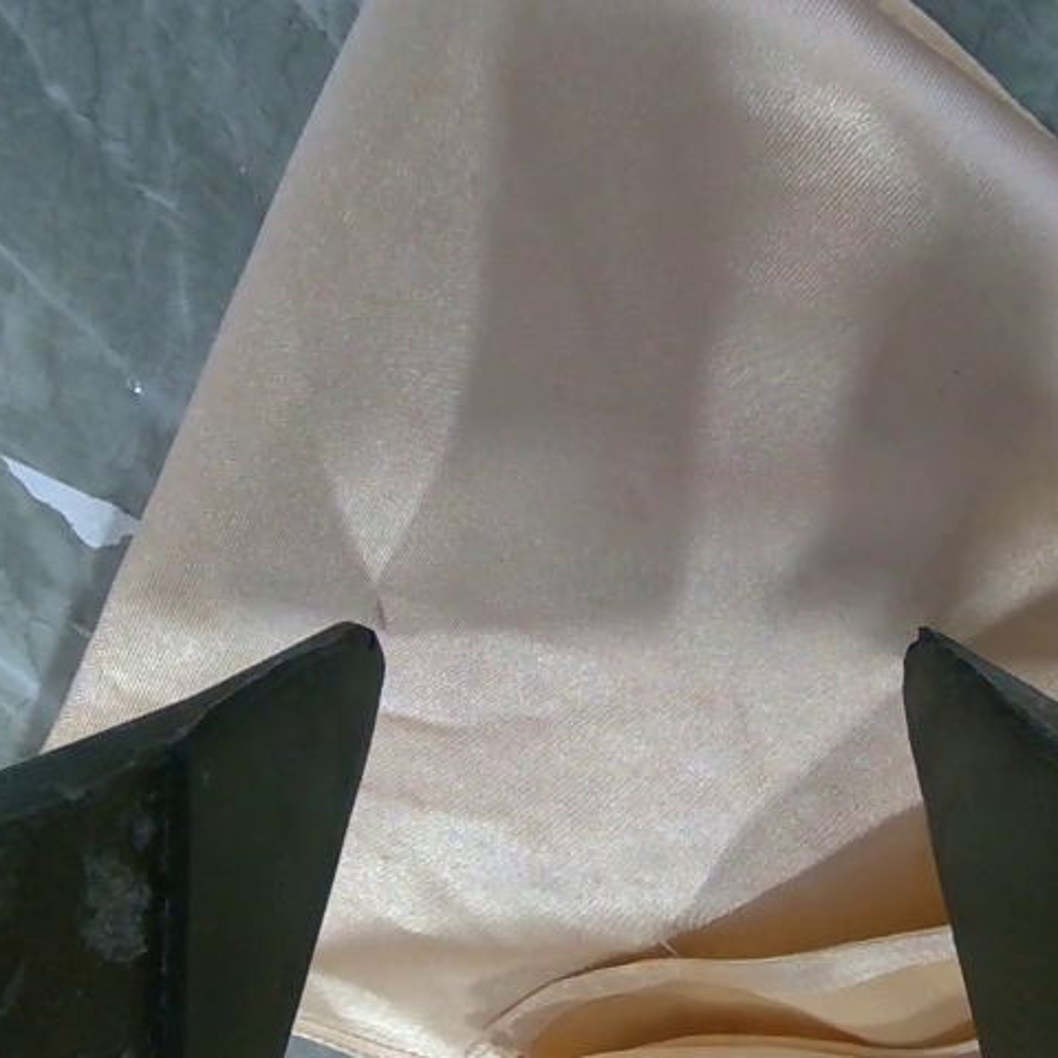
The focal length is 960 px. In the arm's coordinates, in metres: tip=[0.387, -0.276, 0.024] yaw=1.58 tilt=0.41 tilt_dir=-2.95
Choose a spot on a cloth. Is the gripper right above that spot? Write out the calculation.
Cloth: pixel (726, 375)
Where the gripper would land: (642, 613)
Gap right in the picture ≈ 0.012 m
Gap up in the picture ≈ 0.043 m
Picture right, in the arm's axes = (cos(yaw), sin(yaw)) = (cos(1.58), sin(1.58)) = (-0.009, 1.000)
Picture up, in the arm's axes = (-sin(yaw), cos(yaw)) = (-1.000, -0.009)
Move = gap right × picture right + gap up × picture up = 0.012 × (-0.009, 1.000) + 0.043 × (-1.000, -0.009) = (-0.043, 0.012) m
Target = tip + move = (0.387, -0.276) + (-0.043, 0.012) = (0.344, -0.264) m
Length of the move = √((-0.043)² + 0.012²) = 0.045 m
Lined up (within 0.02 m)? 0.045 ≥ 0.02, so no
